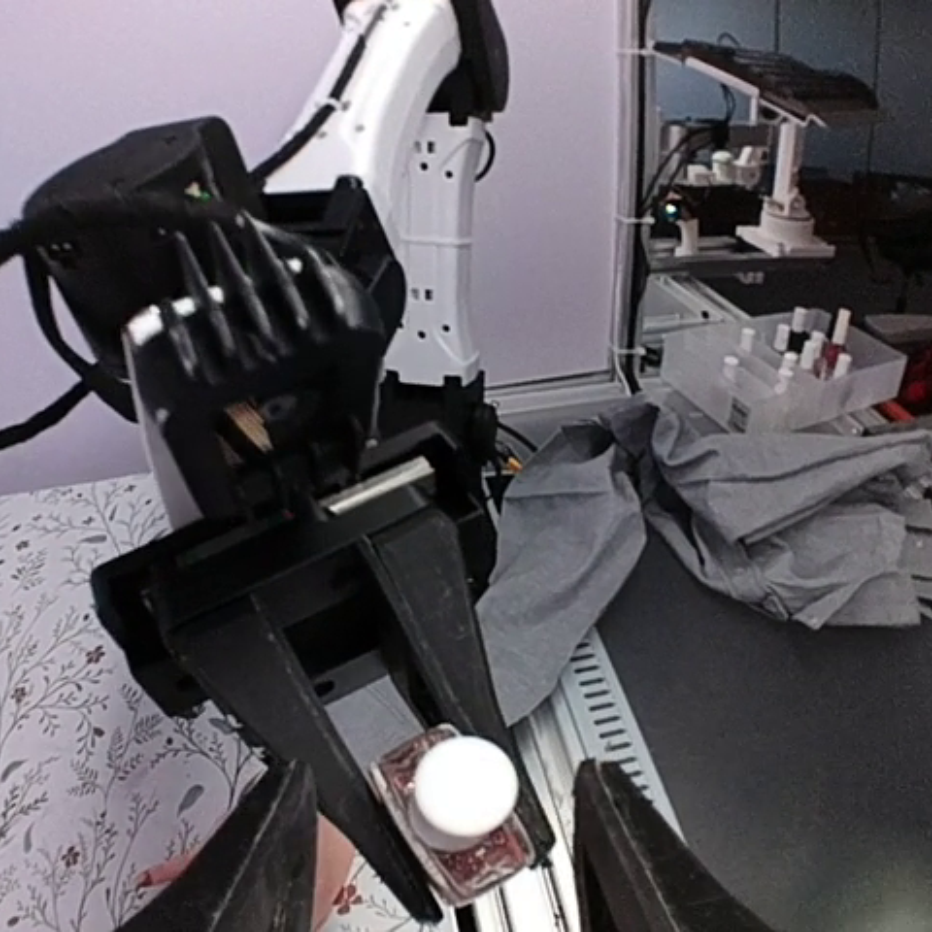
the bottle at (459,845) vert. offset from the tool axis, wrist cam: Down 1.8 cm.
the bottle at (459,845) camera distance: 10.2 cm.
